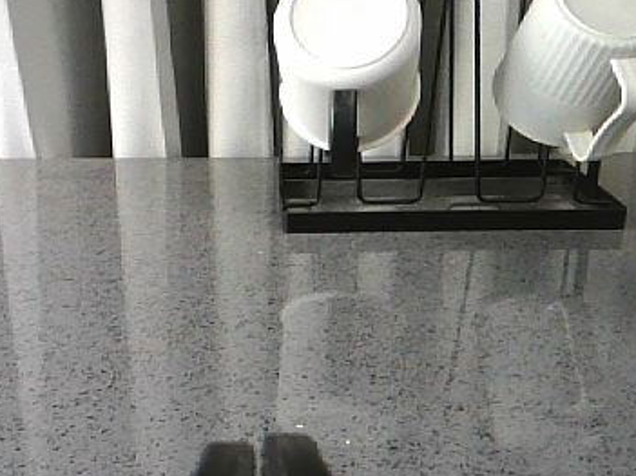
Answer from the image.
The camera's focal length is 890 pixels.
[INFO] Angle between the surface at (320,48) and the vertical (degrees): 41°
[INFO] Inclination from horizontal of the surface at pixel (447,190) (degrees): 1°
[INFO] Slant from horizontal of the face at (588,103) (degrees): 52°
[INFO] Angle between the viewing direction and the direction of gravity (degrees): 70°
